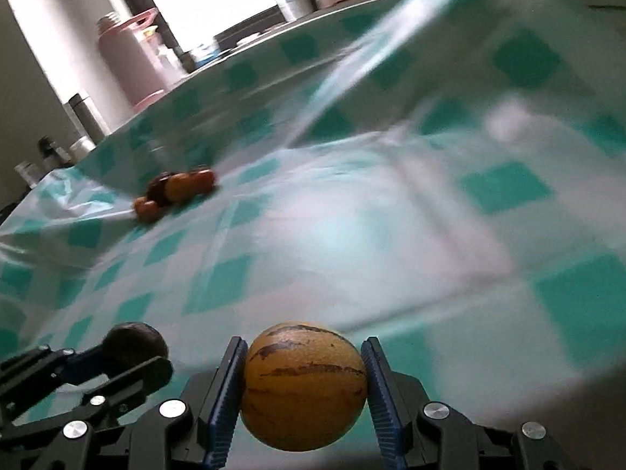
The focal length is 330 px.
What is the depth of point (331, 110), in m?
0.39
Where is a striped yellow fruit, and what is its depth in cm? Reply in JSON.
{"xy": [303, 397], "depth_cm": 9.0}
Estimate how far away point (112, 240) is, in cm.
50.3
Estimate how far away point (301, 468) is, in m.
0.12
